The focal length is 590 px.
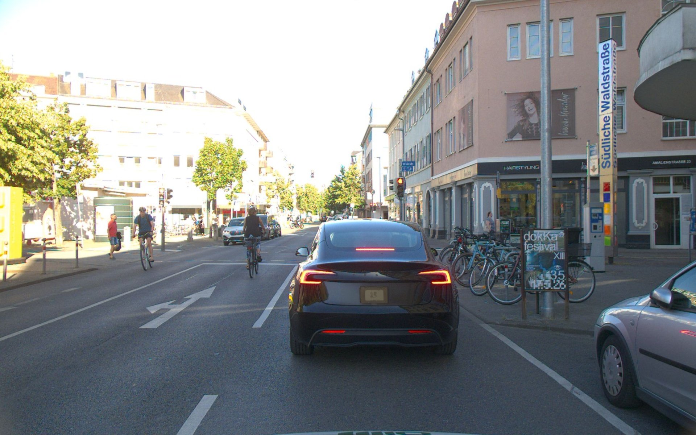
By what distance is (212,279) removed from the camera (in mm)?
14318

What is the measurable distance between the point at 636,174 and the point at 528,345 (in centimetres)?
2114

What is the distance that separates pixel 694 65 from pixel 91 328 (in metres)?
9.83

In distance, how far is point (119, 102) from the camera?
78277mm

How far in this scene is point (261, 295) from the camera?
1118 cm

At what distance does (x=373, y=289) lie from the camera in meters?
5.70

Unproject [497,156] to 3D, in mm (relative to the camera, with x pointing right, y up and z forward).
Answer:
(6676, 2549, 27174)

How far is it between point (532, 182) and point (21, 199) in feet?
72.9

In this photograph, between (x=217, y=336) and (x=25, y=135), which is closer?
(x=217, y=336)

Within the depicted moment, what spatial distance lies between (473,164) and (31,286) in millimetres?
19778

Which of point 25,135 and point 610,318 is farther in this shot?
point 25,135

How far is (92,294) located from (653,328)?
36.2ft

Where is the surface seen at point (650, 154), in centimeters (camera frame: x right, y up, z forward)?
(1269, 243, 2503)

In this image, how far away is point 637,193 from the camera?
25.2 metres

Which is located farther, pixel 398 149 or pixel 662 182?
pixel 398 149

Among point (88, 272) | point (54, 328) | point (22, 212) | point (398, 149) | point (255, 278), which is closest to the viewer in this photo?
point (54, 328)

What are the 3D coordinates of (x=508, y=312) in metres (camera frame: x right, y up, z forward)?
(2.45, -1.48, 9.26)

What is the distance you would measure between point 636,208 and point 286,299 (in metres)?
19.8

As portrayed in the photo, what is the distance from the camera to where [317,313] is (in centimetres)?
574

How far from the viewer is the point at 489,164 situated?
27195mm

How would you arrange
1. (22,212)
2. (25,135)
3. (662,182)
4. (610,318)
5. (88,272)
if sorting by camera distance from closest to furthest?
(610,318) → (88,272) → (22,212) → (25,135) → (662,182)

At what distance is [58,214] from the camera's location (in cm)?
3327

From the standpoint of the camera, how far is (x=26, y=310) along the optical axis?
1036cm
